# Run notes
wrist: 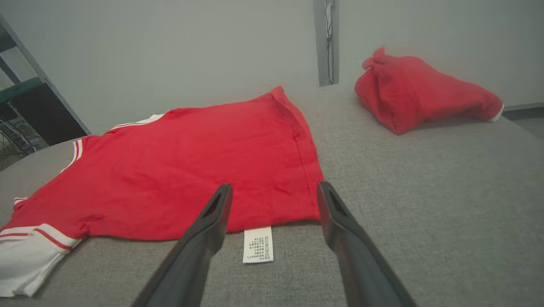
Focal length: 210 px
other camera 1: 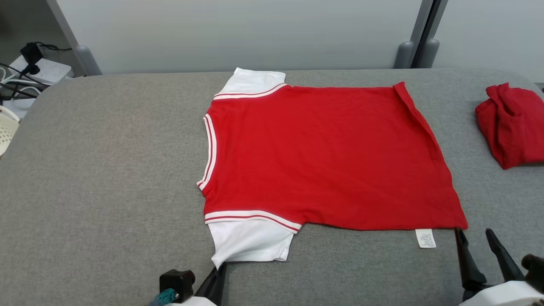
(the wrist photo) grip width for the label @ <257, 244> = 25 mm
